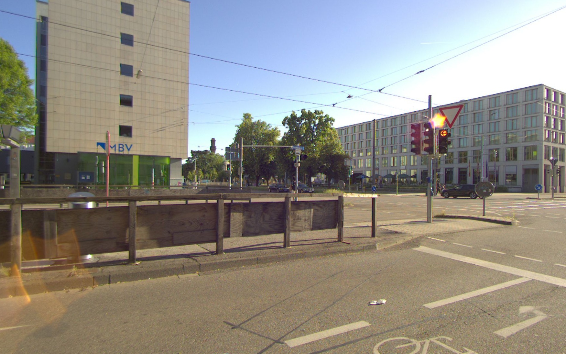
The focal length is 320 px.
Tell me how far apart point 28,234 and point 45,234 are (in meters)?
0.20

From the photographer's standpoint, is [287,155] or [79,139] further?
[287,155]

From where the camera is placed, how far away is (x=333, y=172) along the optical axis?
60244 mm

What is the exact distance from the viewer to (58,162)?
109ft

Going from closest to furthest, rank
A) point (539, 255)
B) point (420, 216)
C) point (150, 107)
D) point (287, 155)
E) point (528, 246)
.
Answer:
1. point (539, 255)
2. point (528, 246)
3. point (420, 216)
4. point (150, 107)
5. point (287, 155)

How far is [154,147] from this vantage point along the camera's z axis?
37.4 meters

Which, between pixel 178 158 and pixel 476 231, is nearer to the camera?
pixel 476 231

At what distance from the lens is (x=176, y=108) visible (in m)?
38.6

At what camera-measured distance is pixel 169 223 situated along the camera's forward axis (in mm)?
5336

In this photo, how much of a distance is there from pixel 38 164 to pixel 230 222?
4914 cm

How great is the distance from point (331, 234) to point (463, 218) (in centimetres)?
679

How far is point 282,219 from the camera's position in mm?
6476

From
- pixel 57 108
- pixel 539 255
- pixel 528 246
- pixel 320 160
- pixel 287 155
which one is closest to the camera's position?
pixel 539 255

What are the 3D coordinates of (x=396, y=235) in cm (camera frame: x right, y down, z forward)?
(290, 142, 809)

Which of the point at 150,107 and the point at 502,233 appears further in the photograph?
the point at 150,107

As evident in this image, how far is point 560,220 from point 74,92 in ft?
132

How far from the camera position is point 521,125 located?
72535 mm

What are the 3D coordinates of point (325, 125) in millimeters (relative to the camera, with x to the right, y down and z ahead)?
(8983, -10395, 67013)

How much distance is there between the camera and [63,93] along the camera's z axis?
3305 cm

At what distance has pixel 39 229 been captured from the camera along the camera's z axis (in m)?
4.47

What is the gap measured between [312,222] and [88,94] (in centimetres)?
3589

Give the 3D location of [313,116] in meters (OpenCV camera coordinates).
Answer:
(6.50, -12.23, 66.94)

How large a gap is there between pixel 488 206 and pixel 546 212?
3.45m
